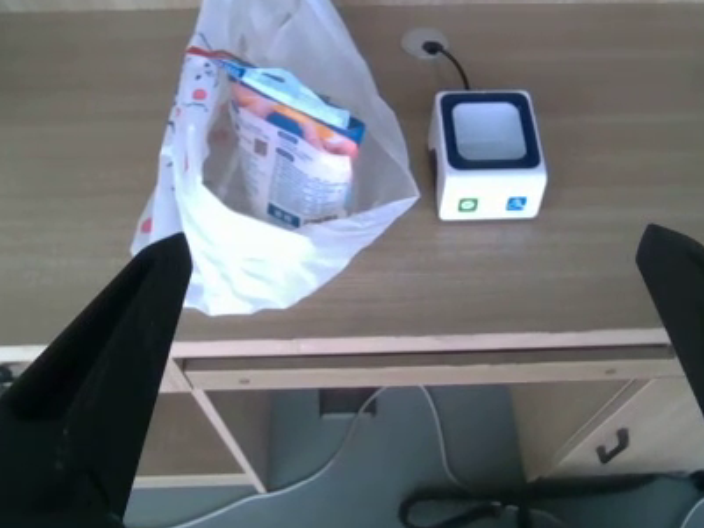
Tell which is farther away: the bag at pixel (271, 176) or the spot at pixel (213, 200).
bag at pixel (271, 176)

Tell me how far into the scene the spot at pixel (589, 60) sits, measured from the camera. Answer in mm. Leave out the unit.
700

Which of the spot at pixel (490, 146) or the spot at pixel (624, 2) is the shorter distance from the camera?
spot at pixel (490, 146)

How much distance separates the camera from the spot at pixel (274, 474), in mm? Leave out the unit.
1114

